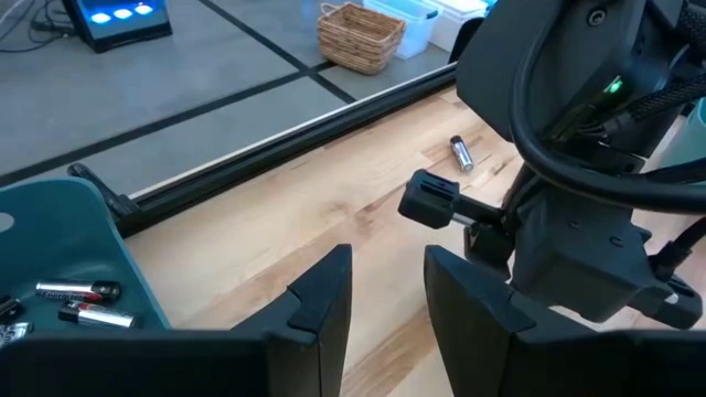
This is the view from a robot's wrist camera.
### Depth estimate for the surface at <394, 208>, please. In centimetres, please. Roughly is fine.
35 cm from the camera.

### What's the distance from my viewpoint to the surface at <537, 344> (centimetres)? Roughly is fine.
It's roughly 5 cm from the lens.

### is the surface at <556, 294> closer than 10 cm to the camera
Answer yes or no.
no

